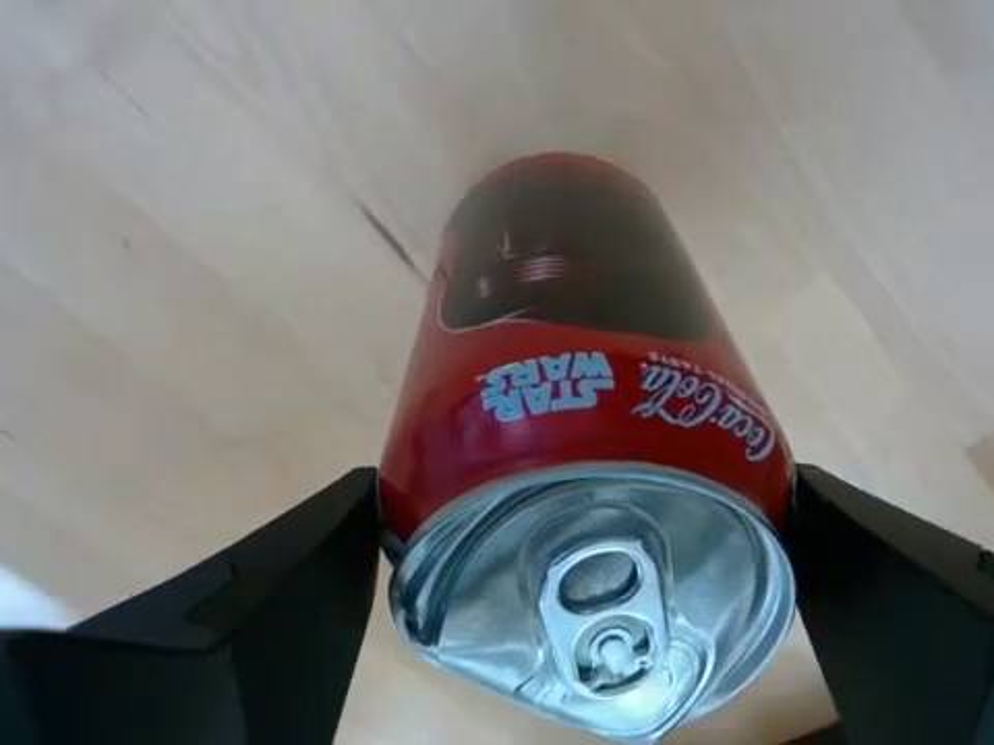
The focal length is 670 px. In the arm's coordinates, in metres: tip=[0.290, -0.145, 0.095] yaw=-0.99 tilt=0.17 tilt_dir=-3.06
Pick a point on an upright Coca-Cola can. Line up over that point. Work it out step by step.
Upright Coca-Cola can: pixel (582, 414)
Where the gripper would land: (564, 496)
Gap right in the image: about 0.002 m
Gap up in the image: about 0.025 m
Image right, in the arm's axes = (cos(yaw), sin(yaw)) = (cos(-0.99), sin(-0.99)) = (0.549, -0.836)
Image up, in the arm's axes = (-sin(yaw), cos(yaw)) = (0.836, 0.549)
Move = gap right * image right + gap up * image up = 0.002 * (0.549, -0.836) + 0.025 * (0.836, 0.549) = (0.022, 0.012) m
New position = tip + move = (0.290, -0.145) + (0.022, 0.012) = (0.312, -0.133) m
Length of the move = sqrt(0.022^2 + 0.012^2) = 0.025 m
Lined up before moving (within 0.02 m)? 0.025 >= 0.02, so no
